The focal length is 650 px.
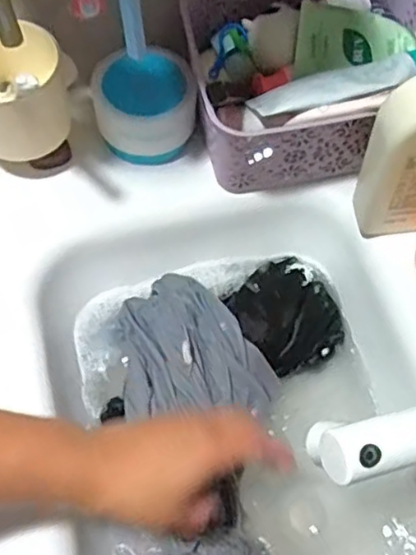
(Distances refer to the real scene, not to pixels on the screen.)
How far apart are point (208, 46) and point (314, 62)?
101mm

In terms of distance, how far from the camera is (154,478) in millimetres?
394

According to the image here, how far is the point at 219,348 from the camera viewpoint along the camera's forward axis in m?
0.54

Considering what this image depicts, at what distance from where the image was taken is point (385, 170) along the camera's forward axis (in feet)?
1.59

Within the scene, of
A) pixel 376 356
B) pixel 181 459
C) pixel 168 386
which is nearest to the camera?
pixel 181 459

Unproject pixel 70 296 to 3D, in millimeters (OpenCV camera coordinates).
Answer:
(-122, 17, 580)

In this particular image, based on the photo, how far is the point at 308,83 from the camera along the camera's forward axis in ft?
1.71

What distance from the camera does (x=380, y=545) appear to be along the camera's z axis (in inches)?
20.29

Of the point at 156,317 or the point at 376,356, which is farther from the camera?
the point at 376,356

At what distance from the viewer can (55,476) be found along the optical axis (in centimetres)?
36.8

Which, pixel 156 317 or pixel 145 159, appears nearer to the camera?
pixel 156 317

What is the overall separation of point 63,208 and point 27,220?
3.3 cm

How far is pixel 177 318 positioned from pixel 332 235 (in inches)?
7.12

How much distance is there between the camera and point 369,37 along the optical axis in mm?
550

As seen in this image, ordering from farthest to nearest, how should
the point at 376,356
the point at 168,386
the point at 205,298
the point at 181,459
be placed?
the point at 376,356 → the point at 205,298 → the point at 168,386 → the point at 181,459

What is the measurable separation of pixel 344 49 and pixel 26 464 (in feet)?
1.36

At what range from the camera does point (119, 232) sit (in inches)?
22.88

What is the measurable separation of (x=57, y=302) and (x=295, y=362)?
0.22m

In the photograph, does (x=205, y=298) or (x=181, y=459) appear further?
(x=205, y=298)

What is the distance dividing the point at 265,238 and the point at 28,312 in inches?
8.82

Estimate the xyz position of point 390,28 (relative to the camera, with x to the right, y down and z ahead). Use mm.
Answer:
(159, -218, 553)

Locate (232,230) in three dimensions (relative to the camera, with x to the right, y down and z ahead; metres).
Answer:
(0.023, -0.044, 0.605)

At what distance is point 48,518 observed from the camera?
446 millimetres
